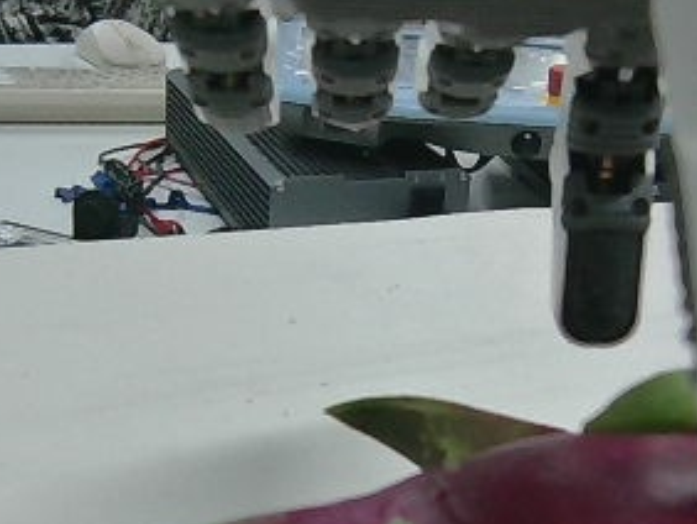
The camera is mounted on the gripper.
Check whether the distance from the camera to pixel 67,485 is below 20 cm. No.
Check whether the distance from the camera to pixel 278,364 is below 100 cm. Yes.
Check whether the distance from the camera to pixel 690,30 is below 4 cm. No.
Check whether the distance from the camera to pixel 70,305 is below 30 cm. No.
